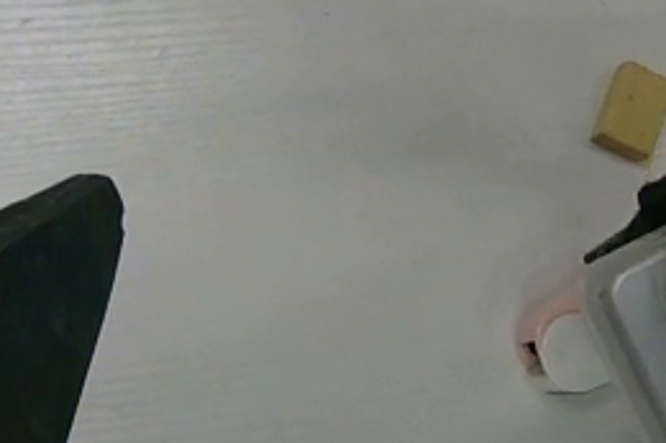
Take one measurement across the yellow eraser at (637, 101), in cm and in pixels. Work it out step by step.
Actual span: about 3.5 cm
Endpoints: (618, 155), (649, 71)
Span in the image = sqrt((649 - 618)^2 + (155 - 71)^2) = 90 px
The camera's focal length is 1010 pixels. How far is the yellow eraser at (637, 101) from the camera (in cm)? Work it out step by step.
Distance from the camera = focal length * actual span / span in the image = 1010 * 3.5 / 90 = 39.3 cm
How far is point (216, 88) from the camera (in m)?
0.348
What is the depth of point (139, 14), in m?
0.347
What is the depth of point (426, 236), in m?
0.355
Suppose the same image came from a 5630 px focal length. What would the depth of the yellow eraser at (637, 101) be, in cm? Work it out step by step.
Distance from the camera = focal length * actual span / span in the image = 5630 * 3.5 / 90 = 218.9 cm
